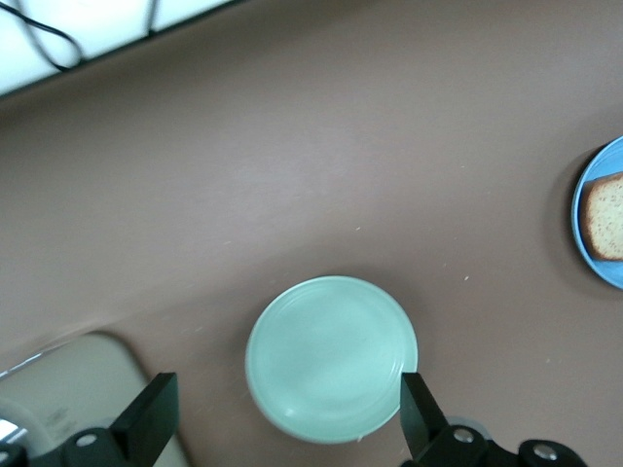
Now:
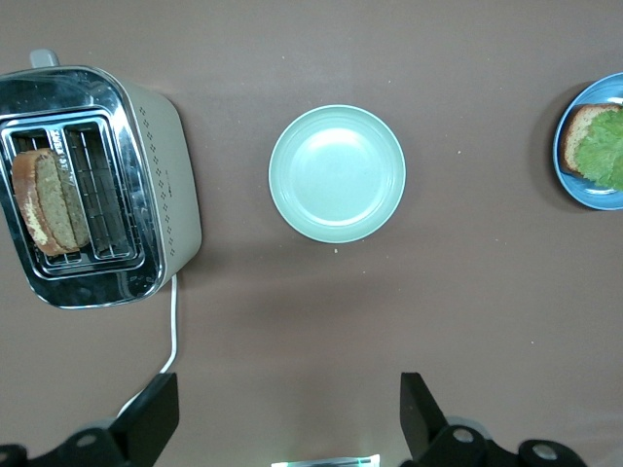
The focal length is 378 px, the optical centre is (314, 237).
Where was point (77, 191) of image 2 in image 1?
out of view
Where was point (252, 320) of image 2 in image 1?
out of view
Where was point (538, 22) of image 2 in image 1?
[504, 111]
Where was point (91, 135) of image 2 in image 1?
out of view
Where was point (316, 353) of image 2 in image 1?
out of view
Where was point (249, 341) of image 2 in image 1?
out of view
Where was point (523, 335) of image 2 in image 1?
out of view
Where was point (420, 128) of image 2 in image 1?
[412, 268]
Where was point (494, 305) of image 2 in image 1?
[575, 439]
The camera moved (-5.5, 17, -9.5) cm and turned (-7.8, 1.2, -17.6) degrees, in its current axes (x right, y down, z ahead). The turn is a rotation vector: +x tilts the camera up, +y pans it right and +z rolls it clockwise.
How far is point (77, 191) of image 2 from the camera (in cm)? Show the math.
Match in image 1: out of view, so can't triangulate
Estimated depth ≈ 38.4 cm
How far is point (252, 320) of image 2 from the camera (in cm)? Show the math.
Match in image 1: out of view, so can't triangulate
Estimated depth ≈ 61.7 cm
